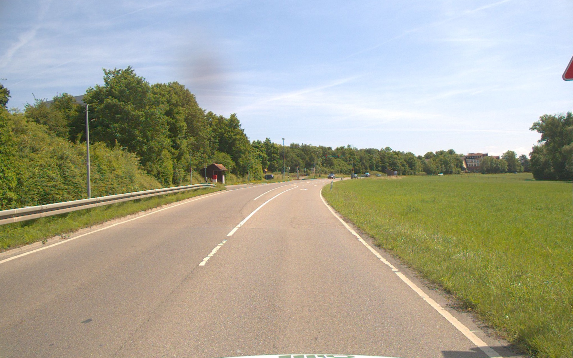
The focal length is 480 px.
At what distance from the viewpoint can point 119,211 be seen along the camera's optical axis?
17.5 meters

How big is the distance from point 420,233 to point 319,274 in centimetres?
522

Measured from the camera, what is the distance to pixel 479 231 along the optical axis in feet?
41.7

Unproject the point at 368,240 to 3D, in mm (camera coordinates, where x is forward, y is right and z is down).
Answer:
(11767, 1886, 1487)

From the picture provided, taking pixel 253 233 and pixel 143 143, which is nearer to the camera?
pixel 253 233

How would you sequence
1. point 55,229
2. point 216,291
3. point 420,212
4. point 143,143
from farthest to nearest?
point 143,143 → point 420,212 → point 55,229 → point 216,291

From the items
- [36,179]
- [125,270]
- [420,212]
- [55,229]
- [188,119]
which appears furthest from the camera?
[188,119]

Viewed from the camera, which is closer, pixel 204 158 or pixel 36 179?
pixel 36 179

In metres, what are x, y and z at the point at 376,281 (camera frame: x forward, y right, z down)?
(7.13, 1.27, 1.48)

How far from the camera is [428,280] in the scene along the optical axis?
23.7ft

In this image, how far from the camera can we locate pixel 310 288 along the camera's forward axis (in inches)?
259

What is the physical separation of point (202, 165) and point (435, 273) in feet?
209

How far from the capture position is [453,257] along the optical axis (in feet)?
27.0

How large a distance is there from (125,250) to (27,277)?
8.50 feet

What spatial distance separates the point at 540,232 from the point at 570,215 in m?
5.47

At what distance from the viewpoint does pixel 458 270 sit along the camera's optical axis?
24.0 feet

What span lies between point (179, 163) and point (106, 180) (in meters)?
27.8

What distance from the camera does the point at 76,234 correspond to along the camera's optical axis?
12728 mm

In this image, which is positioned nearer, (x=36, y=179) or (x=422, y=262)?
(x=422, y=262)

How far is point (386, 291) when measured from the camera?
6547mm

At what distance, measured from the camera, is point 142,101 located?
41.1m

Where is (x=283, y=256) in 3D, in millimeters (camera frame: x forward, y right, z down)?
(9297, -148, 1471)

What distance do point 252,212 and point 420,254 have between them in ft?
38.5
